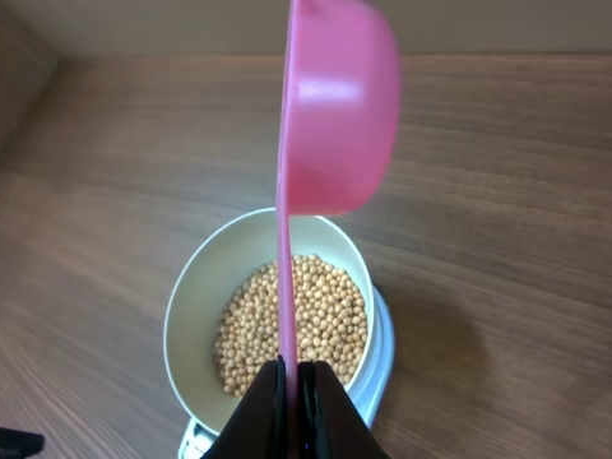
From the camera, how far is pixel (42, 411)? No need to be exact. Maybe 47 centimeters.
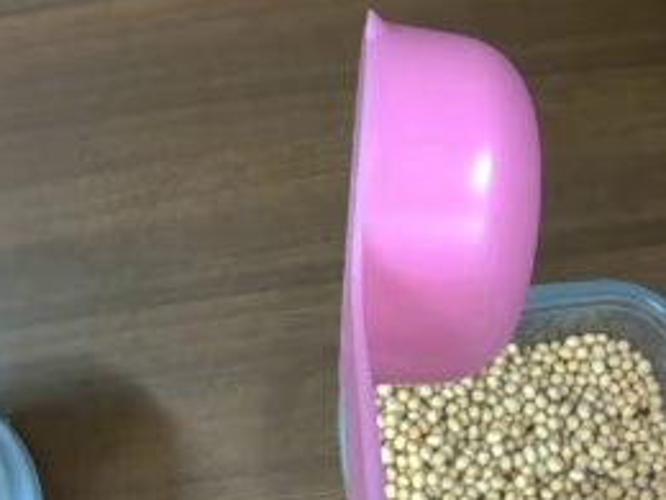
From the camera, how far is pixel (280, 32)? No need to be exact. Maybe 54 centimeters.
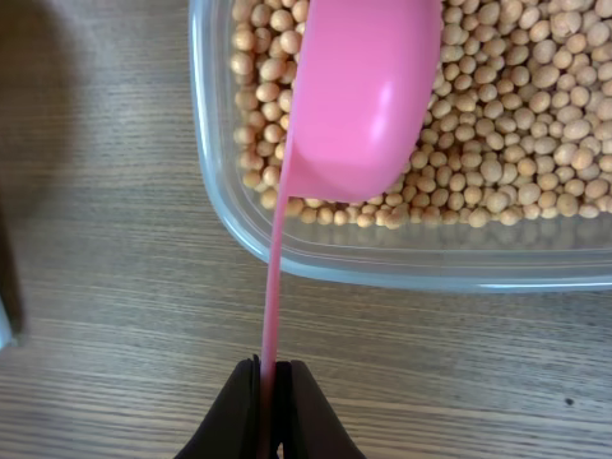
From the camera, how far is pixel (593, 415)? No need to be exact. Maybe 22 centimeters.
